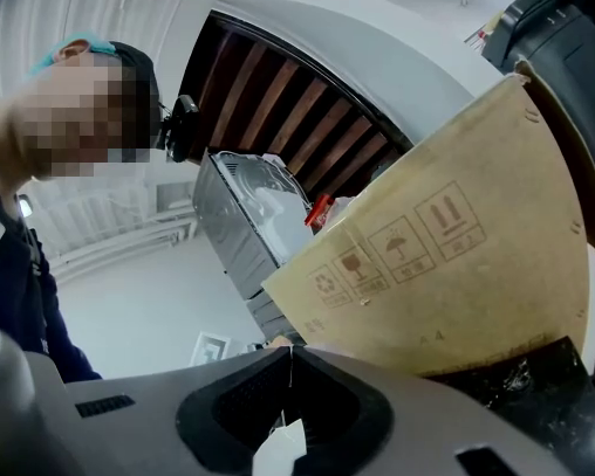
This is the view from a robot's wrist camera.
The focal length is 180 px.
1. the point at (x=137, y=290) further than 1.1 m from cam
Yep
2. the point at (x=322, y=266) further than 0.52 m from cam
Nope
3. the point at (x=184, y=247) further than 4.5 m from cam
Nope
4. the point at (x=335, y=112) further than 0.8 m from cam
Yep
5. the point at (x=198, y=316) further than 0.9 m from cam
Yep
6. the point at (x=190, y=228) further than 1.4 m from cam
Yep
